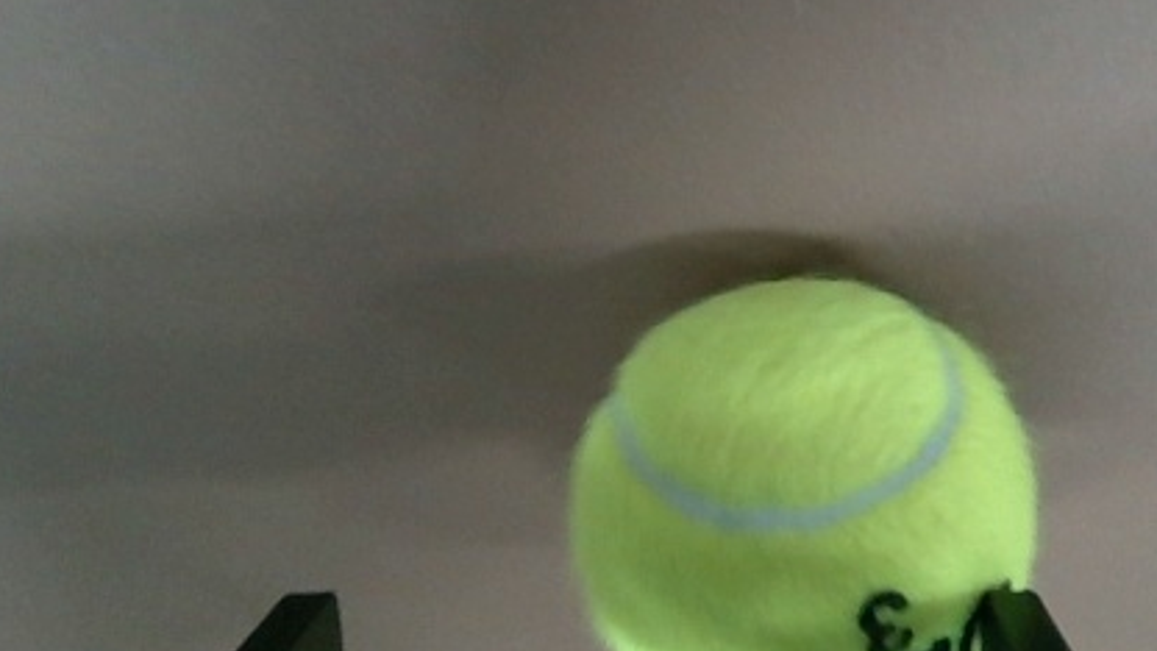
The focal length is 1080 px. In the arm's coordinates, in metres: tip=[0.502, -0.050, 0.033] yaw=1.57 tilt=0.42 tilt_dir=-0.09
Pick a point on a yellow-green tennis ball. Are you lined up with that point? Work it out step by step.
Yellow-green tennis ball: at (802, 477)
Spot straight below the gripper: (677, 458)
Error right in the image ≈ 0.020 m
Error up in the image ≈ 0.039 m
Image right, in the arm's axes = (cos(yaw), sin(yaw)) = (cos(1.57), sin(1.57)) = (0.001, 1.000)
Image up, in the arm's axes = (-sin(yaw), cos(yaw)) = (-1.000, 0.001)
Move = error right × image right + error up × image up = 0.020 × (0.001, 1.000) + 0.039 × (-1.000, 0.001) = (-0.039, 0.020) m
Goal = tip + move = (0.502, -0.050) + (-0.039, 0.020) = (0.463, -0.030) m
Distance to move = √((-0.039)² + 0.020²) = 0.044 m
Lined up (within 0.02 m)? 0.044 ≥ 0.02, so no
